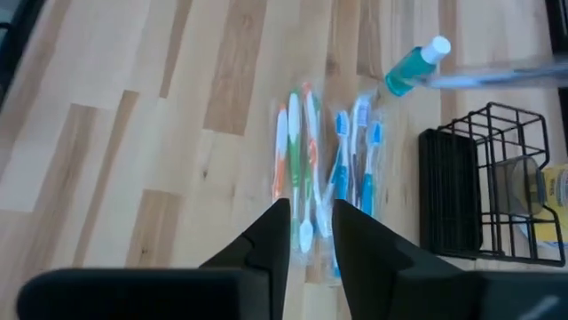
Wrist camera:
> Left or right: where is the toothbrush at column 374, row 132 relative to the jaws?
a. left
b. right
b. right
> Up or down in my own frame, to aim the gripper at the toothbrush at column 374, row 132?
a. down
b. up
a. down
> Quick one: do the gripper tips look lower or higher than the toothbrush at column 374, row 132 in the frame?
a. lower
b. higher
a. lower
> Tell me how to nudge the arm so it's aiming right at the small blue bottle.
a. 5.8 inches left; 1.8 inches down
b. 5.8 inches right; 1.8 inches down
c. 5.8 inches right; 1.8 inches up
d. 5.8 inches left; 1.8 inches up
c. 5.8 inches right; 1.8 inches up
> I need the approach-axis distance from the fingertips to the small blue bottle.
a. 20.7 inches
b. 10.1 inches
b. 10.1 inches
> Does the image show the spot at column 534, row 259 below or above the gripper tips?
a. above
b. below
b. below
